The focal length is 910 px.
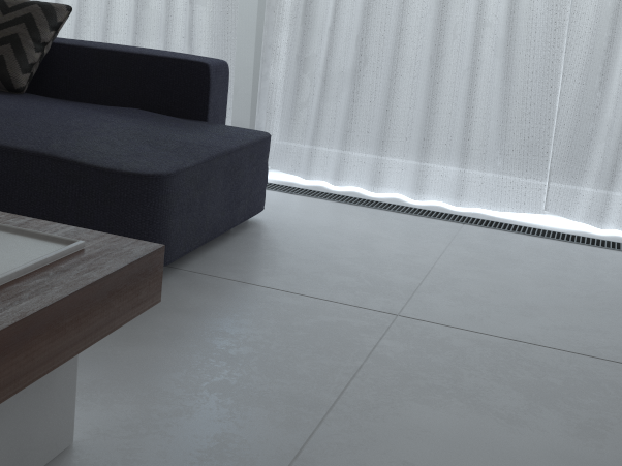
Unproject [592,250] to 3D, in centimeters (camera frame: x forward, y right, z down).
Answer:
(312, 94, 5)

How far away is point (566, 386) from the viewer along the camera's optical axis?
2.02m

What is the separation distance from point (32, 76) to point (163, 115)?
21.1 inches

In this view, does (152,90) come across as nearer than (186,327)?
No

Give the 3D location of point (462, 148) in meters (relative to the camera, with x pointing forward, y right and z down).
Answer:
(3.43, 0.57, -0.32)

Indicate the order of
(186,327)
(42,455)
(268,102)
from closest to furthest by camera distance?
(42,455) → (186,327) → (268,102)

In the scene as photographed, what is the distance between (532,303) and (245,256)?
2.64 feet

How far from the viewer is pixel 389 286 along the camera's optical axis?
2.53m

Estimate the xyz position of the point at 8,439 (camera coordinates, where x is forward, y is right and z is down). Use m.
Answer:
(1.37, -0.45, 0.30)

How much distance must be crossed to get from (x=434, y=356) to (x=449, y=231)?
1.13 metres

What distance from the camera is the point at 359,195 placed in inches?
140

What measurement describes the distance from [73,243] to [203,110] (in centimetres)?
169

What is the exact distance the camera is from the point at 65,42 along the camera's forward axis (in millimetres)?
3216

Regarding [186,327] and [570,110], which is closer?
[186,327]

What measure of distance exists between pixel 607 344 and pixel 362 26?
1634mm

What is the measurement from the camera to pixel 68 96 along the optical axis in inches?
128

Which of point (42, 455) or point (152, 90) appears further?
point (152, 90)

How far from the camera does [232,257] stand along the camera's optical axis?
2636 millimetres

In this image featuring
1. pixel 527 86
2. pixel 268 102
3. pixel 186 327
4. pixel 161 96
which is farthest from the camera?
pixel 268 102

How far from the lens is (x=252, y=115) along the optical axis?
3.85 m

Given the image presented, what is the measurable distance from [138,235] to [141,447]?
83cm

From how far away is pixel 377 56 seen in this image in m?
3.48

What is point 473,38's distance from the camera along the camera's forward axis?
333 cm
